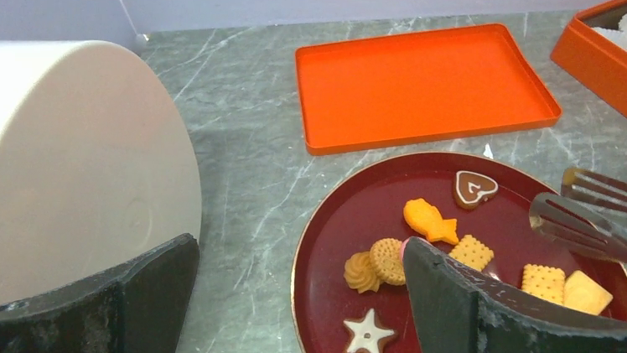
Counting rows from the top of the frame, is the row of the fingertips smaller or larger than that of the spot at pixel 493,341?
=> smaller
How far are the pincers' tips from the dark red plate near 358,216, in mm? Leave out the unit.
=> 252
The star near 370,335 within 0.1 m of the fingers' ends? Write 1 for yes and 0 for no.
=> 0
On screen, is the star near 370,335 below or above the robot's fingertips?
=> below
